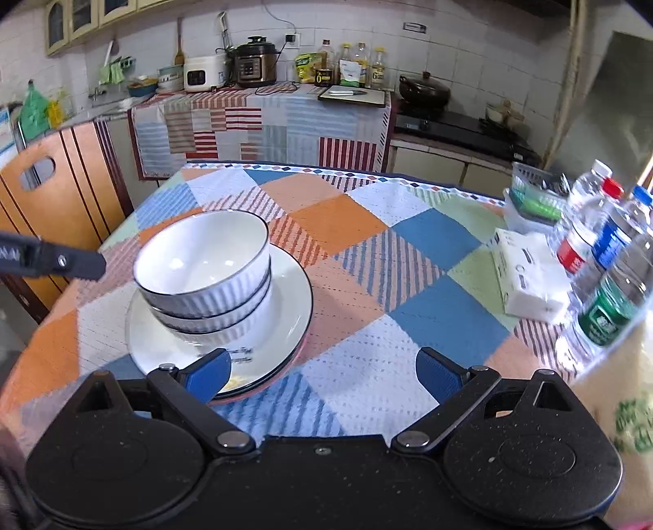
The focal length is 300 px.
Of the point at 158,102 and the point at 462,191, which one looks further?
the point at 158,102

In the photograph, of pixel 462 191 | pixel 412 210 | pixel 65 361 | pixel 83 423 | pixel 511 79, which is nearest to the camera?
pixel 83 423

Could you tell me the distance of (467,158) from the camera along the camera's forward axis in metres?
1.154

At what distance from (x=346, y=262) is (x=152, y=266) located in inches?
10.15

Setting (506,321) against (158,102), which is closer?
(506,321)

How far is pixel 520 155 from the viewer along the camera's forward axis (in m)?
1.103

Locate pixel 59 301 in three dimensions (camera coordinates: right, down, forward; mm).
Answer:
(-414, 35, 355)

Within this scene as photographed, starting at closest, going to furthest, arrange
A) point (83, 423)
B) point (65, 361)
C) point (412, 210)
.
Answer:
point (83, 423) < point (65, 361) < point (412, 210)

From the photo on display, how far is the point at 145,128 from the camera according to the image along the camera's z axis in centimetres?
132.4

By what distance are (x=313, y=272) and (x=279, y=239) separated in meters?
0.087

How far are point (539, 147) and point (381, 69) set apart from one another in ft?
2.960

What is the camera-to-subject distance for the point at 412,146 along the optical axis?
1.185 metres

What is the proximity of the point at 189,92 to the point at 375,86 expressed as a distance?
3.288ft

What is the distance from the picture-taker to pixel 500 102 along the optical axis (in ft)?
4.136

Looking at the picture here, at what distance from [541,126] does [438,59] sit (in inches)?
25.70

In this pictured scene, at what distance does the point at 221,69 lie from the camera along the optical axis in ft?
4.239

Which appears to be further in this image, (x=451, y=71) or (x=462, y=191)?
(x=451, y=71)

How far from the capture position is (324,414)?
0.269 m

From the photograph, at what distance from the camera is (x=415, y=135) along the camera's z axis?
1.196m

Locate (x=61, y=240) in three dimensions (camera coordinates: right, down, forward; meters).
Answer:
(-0.583, -0.087, 0.501)

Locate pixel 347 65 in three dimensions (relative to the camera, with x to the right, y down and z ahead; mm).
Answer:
(146, -1082, 1265)

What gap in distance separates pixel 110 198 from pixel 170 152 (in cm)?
98.8

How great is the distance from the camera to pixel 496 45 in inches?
41.20
